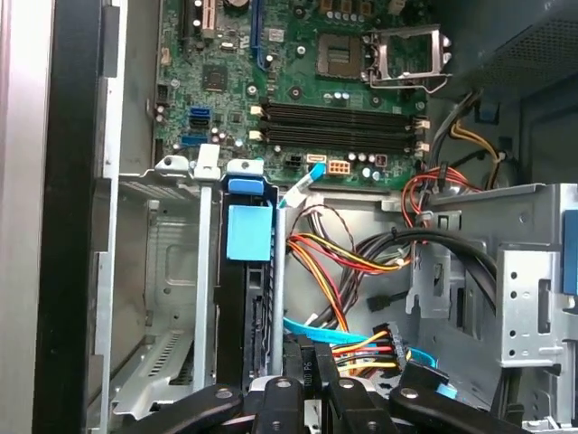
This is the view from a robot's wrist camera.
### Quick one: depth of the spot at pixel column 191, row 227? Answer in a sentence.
Seen from the camera, the spot at pixel column 191, row 227 lies at a depth of 0.319 m.

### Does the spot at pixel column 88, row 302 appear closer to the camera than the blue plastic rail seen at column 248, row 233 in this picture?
Yes

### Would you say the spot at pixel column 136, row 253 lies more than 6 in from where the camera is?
Yes

